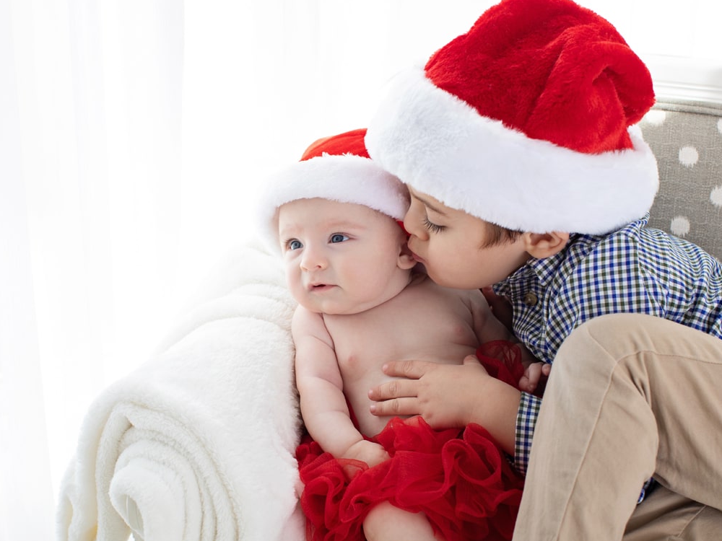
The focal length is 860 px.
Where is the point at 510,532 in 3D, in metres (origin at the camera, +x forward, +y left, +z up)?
(0.97, -0.17, -0.30)

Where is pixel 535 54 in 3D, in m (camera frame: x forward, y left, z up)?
(0.96, -0.19, 0.24)

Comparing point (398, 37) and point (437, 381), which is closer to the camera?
point (437, 381)

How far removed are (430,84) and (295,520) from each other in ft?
1.75

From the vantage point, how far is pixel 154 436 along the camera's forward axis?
94 cm

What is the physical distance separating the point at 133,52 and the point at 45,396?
0.53 meters

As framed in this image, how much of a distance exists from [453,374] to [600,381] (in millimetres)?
249

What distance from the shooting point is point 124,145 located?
4.24 feet

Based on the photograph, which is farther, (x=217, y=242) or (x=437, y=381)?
(x=217, y=242)

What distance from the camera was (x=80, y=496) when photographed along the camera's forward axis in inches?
38.3

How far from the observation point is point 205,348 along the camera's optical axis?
1063 millimetres

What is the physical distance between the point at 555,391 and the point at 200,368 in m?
0.42

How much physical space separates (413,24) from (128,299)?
715mm

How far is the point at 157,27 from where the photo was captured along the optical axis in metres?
1.26

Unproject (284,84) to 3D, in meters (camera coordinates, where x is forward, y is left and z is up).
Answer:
(1.47, 0.13, 0.32)

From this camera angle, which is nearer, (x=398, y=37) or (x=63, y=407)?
(x=63, y=407)

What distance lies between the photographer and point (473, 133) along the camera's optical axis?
967mm

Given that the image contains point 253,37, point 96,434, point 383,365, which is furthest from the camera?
point 253,37

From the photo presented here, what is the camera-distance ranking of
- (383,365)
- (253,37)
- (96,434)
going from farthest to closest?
(253,37)
(383,365)
(96,434)

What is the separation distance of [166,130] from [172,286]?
0.26 metres

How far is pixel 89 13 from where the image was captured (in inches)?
46.3

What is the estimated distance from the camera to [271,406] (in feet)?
3.42

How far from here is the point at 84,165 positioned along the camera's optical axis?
1217 mm
